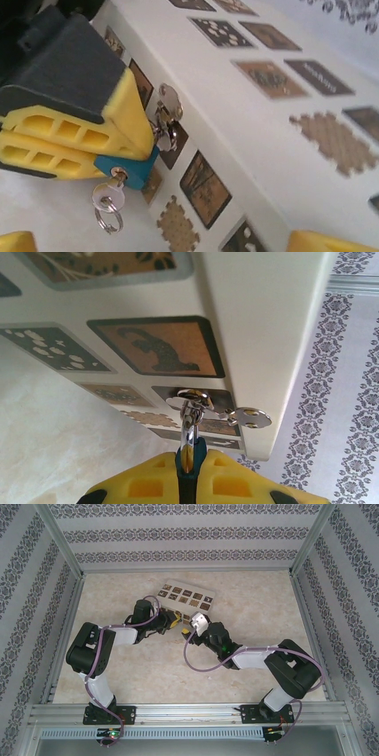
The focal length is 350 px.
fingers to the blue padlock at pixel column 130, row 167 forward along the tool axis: 61 mm.
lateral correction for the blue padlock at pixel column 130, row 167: 13 mm to the left.
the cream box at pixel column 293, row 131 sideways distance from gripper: 64 mm to the right.
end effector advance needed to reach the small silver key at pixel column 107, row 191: 50 mm.
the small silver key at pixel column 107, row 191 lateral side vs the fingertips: Left.
